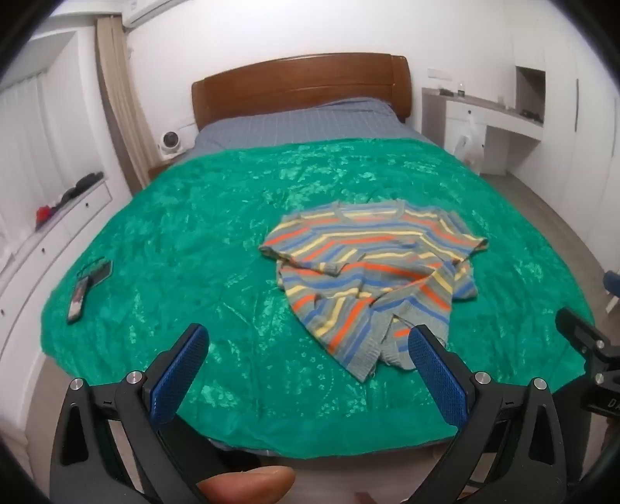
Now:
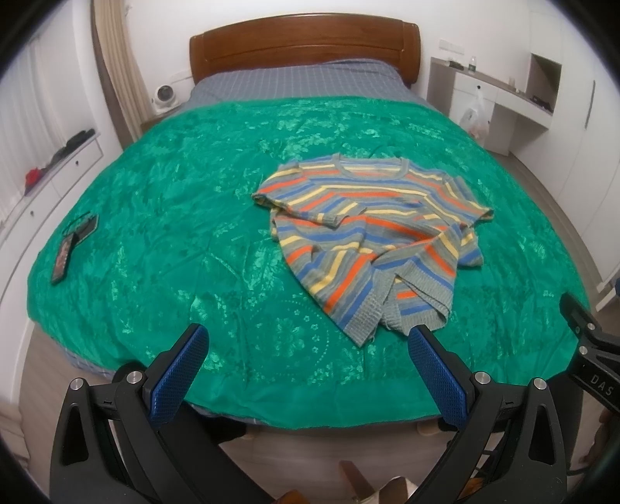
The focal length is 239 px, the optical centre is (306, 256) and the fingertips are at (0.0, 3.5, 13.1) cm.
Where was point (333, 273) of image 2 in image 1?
[335, 318]
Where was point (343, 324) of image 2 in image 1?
[345, 363]
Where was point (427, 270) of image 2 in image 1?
[422, 308]
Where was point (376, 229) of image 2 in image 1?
[374, 274]
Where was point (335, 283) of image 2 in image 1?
[337, 327]
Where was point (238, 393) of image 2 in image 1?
[251, 427]
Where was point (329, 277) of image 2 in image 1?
[331, 322]
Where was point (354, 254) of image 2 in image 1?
[352, 300]
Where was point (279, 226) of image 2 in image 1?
[285, 277]
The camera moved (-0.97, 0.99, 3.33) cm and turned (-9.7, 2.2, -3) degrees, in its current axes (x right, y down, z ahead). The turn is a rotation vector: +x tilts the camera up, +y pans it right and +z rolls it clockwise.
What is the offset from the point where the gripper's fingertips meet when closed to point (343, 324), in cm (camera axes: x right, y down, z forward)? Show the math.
In image 1: (345, 363)
Lens distortion: too large to triangulate
Depth by eye ≈ 27.2 cm
Right of the camera ≈ 4.3 cm
Down from the camera ≈ 7.9 cm
From the fingertips = (right, down, depth) − fingertips = (4.3, 7.9, 27.2) − (0.0, 3.5, 13.1) = (4.3, 4.4, 14.1) cm
Between the fingers? no
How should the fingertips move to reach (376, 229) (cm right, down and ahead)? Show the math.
In image 1: (374, 274)
Lens distortion: small
With the camera's turn undone = (374, 274) rotated by (9.7, -2.2, 3) degrees = (364, 237)
Disparity in x = 364 − 376 = -12 px
Pixels from centre = 364 − 306 = 58 px
Depth = (focal length × move right − pixels from centre × move ahead) / disparity = (239 × (-0.97) − 58 × 3.33) / (-12) = (-231.83 − 193.14) / (-12) = -424.97 / (-12) = 35.4 cm
Right of the camera ≈ 10.7 cm
Down from the camera ≈ -4.2 cm
From the fingertips = (right, down, depth) − fingertips = (10.7, -4.2, 35.4) − (0.0, 3.5, 13.1) = (10.7, -7.7, 22.3) cm
Between the fingers? no
